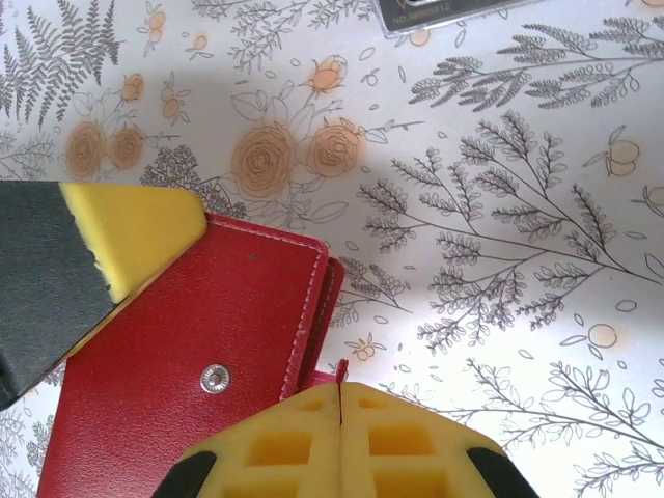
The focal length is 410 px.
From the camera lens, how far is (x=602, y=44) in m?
0.156

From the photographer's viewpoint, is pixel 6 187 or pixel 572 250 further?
pixel 572 250

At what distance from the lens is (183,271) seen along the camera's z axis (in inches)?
5.23

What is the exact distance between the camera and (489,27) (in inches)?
6.82

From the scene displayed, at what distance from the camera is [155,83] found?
25.2cm

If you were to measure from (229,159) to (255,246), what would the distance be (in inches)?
4.35

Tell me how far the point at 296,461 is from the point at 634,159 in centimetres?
15.9

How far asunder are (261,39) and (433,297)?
0.165 meters

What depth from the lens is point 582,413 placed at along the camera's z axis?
0.498ft

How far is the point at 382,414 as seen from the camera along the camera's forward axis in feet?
0.244

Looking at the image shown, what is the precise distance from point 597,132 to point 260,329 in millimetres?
146

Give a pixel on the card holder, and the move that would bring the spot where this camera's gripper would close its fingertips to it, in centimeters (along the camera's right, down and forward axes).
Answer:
[197, 353], offset (-4.4, -0.3, 3.4)

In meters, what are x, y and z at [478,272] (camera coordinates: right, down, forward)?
(0.060, 0.010, 0.170)

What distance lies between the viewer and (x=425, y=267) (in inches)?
7.03

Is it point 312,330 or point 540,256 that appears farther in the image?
point 540,256

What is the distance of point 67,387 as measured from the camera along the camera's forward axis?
0.129 meters

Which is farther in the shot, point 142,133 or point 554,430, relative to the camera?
point 142,133

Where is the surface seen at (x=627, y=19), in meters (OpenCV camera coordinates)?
(0.111, -0.088, 0.153)
